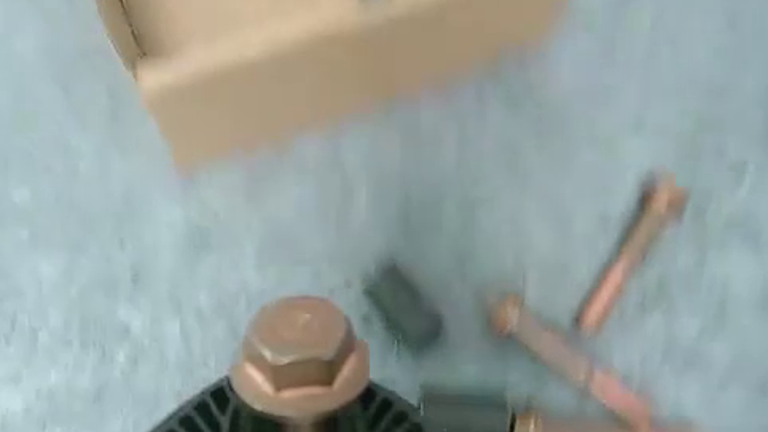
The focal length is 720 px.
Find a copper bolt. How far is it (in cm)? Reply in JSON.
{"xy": [665, 200], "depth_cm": 30.5}
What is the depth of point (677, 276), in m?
0.31
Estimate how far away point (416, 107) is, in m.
0.34
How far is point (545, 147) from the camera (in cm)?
32.8
